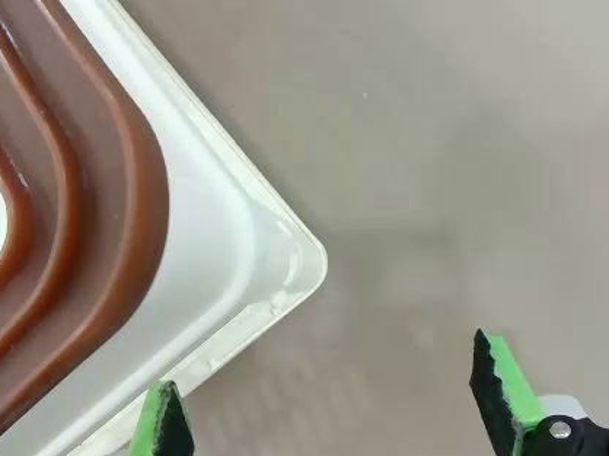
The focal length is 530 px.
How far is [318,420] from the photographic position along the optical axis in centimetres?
24.2

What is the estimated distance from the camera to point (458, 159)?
0.802 ft

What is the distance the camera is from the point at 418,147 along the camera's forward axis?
0.248 meters

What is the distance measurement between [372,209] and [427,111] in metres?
0.055

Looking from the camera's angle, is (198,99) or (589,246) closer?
(589,246)

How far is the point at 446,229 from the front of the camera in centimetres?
24.2

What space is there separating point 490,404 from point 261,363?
5.84 inches

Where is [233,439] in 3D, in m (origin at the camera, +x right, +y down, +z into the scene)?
(-0.035, 0.105, 0.247)

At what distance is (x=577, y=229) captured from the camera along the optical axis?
233mm

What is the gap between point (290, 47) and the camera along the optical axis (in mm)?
261

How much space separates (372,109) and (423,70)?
3.3 cm

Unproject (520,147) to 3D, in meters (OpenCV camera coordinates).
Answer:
(0.106, -0.039, 0.241)

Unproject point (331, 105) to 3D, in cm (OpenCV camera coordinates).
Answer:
(1.3, -6.0, 25.5)

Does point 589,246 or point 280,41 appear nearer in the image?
point 589,246

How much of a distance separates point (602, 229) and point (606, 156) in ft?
0.121

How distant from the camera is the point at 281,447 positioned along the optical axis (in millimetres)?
243

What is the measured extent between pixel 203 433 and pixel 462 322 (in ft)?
0.451

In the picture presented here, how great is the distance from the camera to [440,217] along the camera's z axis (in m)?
0.243

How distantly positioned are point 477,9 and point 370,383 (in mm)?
197

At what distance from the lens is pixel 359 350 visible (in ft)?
0.795
